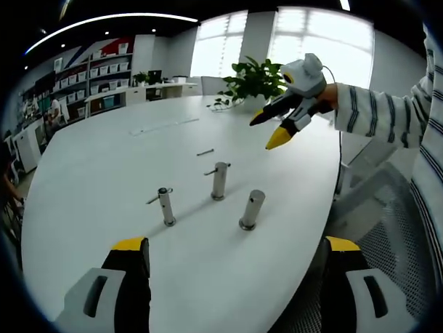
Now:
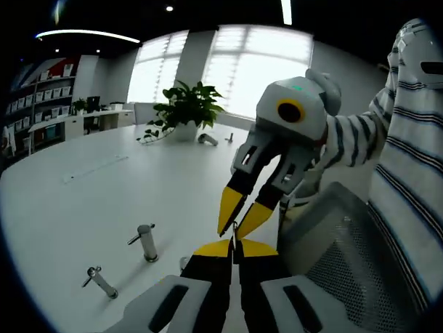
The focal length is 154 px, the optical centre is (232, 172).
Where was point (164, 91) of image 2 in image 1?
[233, 65]
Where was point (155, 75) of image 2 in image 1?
[219, 51]
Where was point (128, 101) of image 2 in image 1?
[192, 75]
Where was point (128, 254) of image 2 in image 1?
[195, 190]
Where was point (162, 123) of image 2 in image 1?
[232, 94]
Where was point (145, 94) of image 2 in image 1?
[209, 70]
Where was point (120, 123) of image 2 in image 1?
[185, 94]
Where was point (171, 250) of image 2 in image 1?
[236, 195]
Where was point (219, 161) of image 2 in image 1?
hidden
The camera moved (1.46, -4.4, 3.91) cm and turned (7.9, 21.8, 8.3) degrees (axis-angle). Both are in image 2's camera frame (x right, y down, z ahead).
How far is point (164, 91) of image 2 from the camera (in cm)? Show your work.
In image 1: (233, 65)
Lens distortion: too large to triangulate
Depth by eye: about 74.7 cm
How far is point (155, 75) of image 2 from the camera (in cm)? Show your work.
In image 1: (219, 51)
Lens distortion: too large to triangulate
Depth by eye: about 264.3 cm
